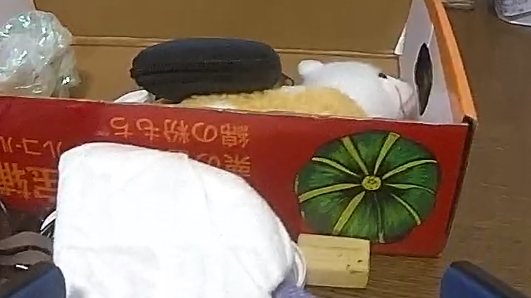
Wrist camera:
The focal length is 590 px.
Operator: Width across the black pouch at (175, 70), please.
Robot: 2.7 cm.
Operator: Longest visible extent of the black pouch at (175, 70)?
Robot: 7.1 cm.
